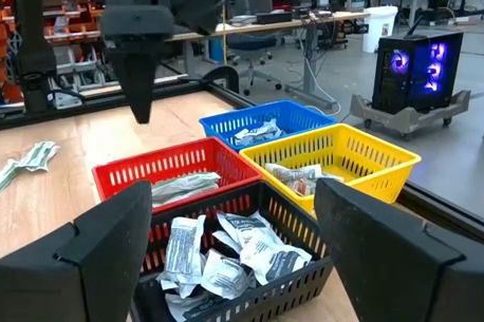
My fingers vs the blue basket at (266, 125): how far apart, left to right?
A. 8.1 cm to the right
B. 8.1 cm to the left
A.
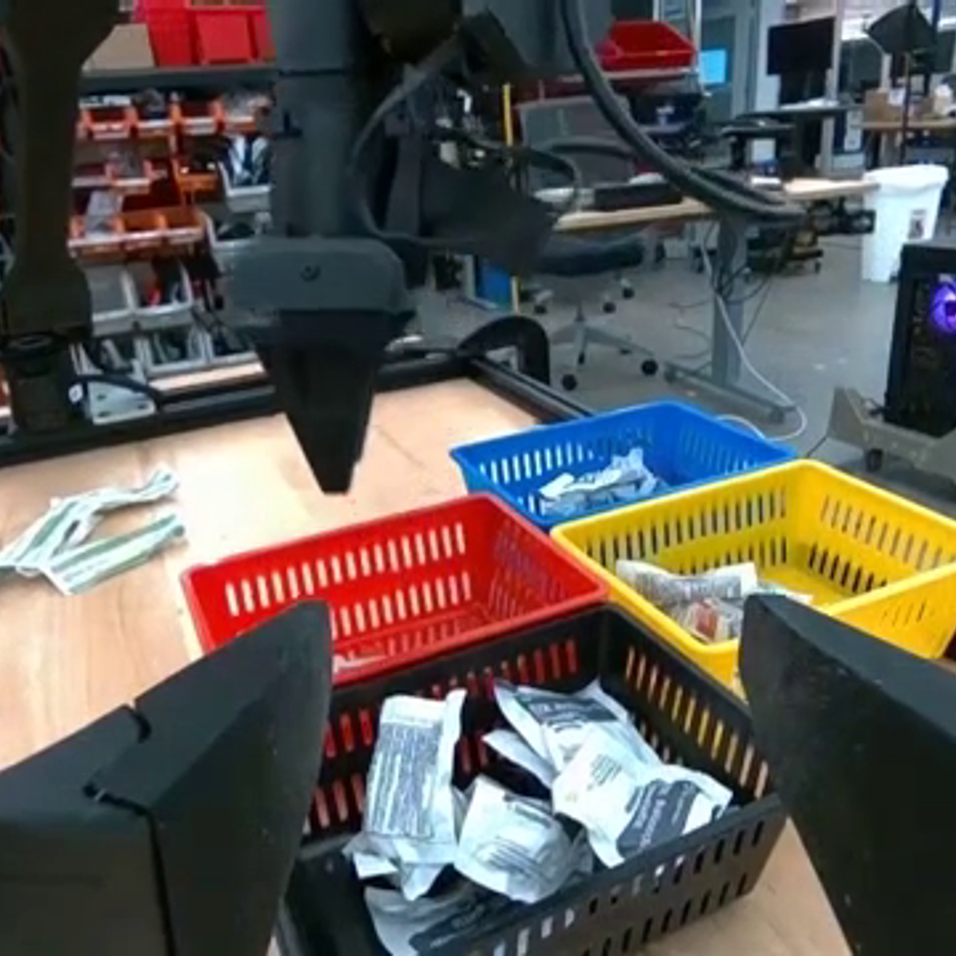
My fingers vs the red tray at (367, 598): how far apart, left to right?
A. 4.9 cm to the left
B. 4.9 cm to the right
A.
